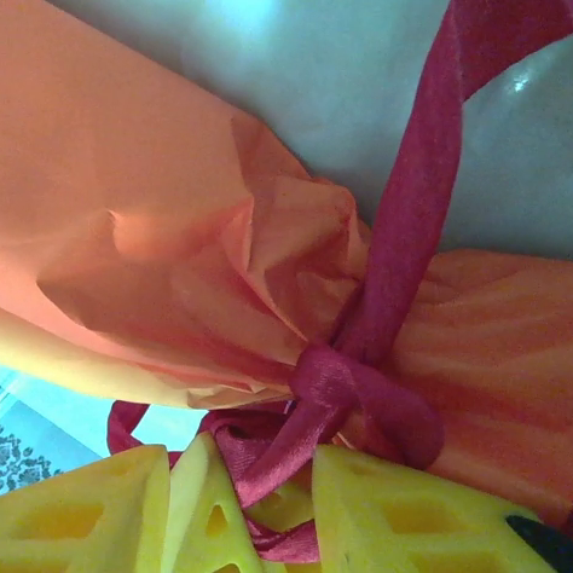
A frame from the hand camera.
Q1. Is the knot at (329, 385) aligned with the gripper to within 4 centimetres, going by the line the gripper points along?
[1] Yes
[2] No
A1. [1]

Q2. The gripper won't move. Which way, right or left in this image, does the ribbon at (406, 235) have to travel to get in line with it?
[1] right
[2] left
A2. [2]

Q3. If the robot picked up the knot at (329, 385), which way would it have to carry it in the image to reach the ribbon at (406, 235), down or up?
[1] up
[2] down
A3. [1]

